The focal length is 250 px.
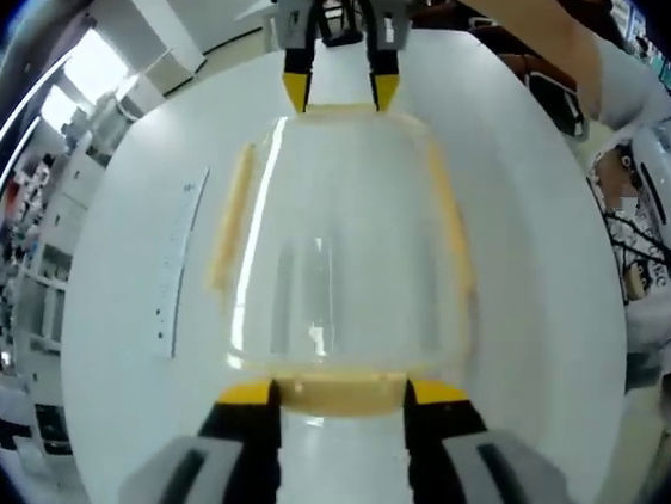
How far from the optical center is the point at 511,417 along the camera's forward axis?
0.15 metres

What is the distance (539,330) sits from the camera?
171 millimetres

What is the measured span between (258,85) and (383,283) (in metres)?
0.50

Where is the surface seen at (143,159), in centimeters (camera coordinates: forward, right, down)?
(47.0, -48.6, -24.3)

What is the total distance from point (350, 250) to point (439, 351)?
0.379 feet

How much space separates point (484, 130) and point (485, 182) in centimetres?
9.4

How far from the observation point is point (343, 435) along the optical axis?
181mm

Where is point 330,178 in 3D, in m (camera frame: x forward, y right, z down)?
(0.222, -0.005, -0.067)

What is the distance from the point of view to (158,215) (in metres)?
0.35

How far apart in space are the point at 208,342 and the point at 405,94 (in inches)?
16.90

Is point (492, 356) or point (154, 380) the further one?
point (154, 380)

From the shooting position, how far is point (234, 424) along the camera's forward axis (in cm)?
6.7

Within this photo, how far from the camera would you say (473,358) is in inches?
7.12

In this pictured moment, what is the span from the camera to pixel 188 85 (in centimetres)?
275.4

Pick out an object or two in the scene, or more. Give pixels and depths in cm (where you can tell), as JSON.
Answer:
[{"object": "white tabletop", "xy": [548, 277], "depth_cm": 18.5}, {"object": "clear lid", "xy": [345, 235]}, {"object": "white power strip", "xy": [178, 265], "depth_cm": 29.6}, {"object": "storage box", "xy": [345, 277], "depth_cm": 20.4}]

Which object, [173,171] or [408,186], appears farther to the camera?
[173,171]

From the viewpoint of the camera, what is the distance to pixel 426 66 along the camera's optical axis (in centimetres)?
34.7

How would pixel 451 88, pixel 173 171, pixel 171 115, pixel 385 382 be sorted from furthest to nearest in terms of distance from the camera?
pixel 171 115
pixel 173 171
pixel 451 88
pixel 385 382
